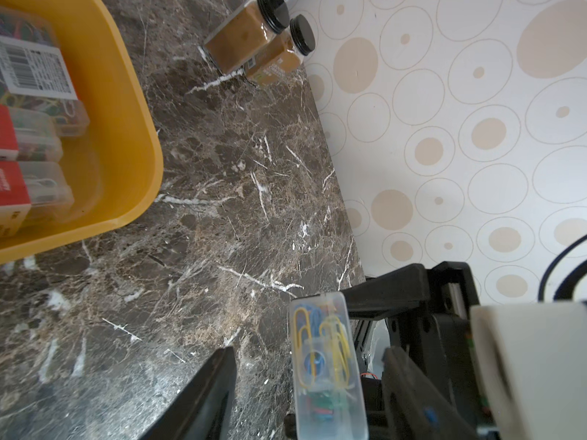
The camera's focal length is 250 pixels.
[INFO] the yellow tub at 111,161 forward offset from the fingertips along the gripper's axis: 13cm.
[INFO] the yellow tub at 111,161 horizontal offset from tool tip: 15cm left.
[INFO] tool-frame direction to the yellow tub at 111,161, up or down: Up.
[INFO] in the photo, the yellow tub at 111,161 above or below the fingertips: Above.
